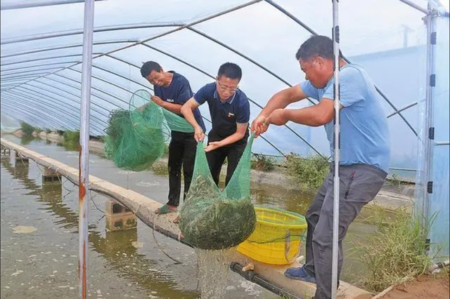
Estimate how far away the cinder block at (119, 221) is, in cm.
487.9
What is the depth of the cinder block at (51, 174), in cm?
772.3
